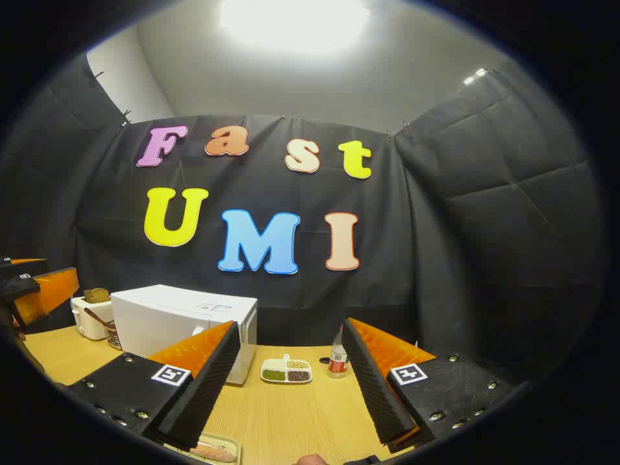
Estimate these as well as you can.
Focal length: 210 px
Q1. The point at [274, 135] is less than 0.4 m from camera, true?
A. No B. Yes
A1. A

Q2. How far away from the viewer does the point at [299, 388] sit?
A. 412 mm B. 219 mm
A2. A

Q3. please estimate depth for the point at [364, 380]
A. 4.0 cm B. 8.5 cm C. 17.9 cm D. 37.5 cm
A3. B

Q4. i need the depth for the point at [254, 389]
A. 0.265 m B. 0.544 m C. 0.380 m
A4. C

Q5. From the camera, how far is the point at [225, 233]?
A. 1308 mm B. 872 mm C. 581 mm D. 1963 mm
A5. B

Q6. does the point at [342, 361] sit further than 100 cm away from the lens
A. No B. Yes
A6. A

